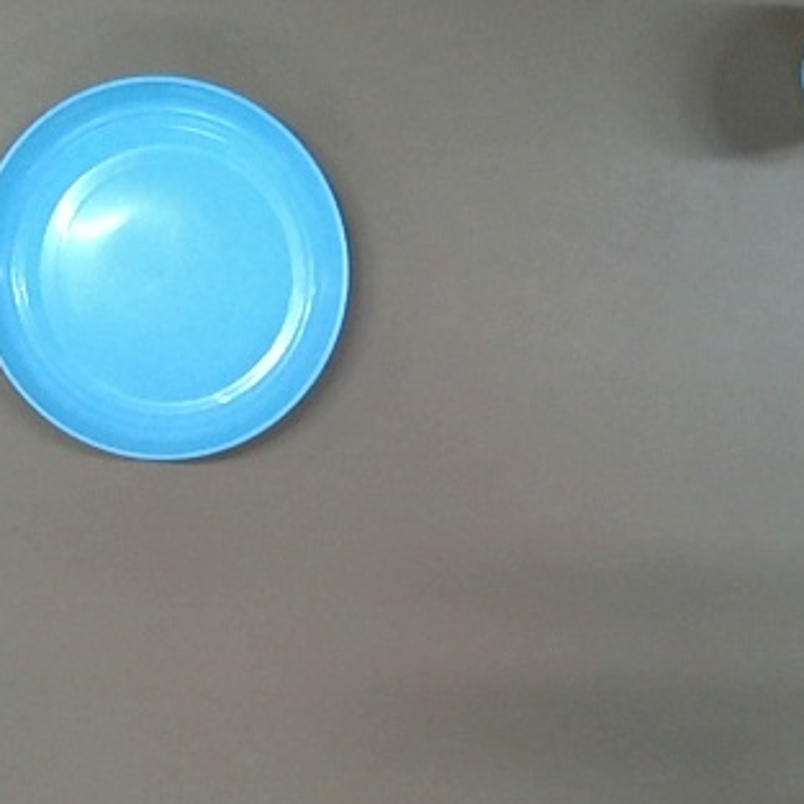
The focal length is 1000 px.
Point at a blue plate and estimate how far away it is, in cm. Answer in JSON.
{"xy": [160, 232], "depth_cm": 53.9}
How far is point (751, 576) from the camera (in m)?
0.580
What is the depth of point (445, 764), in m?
0.598
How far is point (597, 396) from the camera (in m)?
0.562
